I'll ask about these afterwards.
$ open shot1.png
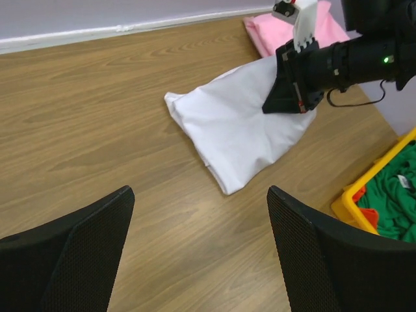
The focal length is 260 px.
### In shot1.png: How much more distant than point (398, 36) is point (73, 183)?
12.0 centimetres.

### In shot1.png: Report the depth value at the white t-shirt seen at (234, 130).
45.6 centimetres.

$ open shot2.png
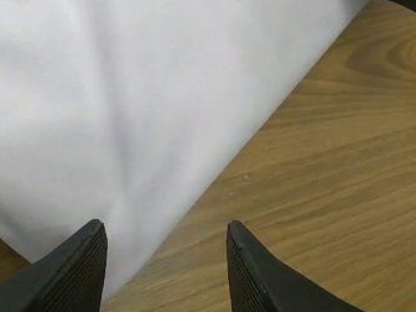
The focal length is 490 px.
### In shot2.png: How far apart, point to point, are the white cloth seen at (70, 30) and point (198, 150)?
7.1 centimetres.

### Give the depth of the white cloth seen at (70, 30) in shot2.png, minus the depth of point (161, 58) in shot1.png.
-34.9 centimetres.

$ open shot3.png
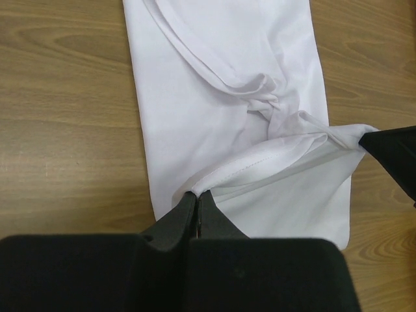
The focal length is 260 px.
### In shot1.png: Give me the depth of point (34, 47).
45.3 centimetres.

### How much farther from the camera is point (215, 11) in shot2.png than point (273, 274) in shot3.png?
18.5 centimetres.

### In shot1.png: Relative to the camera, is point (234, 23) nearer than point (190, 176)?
No.

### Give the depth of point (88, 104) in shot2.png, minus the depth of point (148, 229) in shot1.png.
-20.6 centimetres.

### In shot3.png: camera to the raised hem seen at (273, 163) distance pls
16.4 centimetres.

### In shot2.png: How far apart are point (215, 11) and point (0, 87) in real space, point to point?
9.9 centimetres.

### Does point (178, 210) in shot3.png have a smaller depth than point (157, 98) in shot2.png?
Yes.

